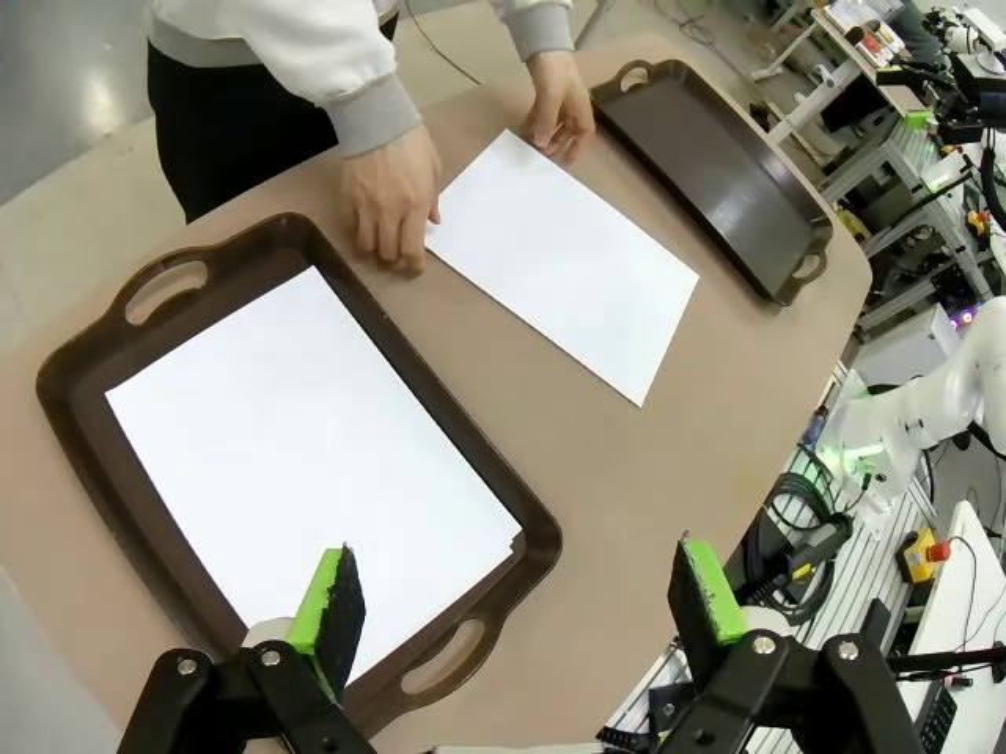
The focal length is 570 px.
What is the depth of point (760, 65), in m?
3.106
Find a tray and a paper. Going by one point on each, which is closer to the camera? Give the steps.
Tray: pixel (693, 142), depth ≈ 77.2 cm
Paper: pixel (528, 234), depth ≈ 59.3 cm
Depths: 59.3 < 77.2
Answer: paper
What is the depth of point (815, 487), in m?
0.841
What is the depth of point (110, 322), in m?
0.387
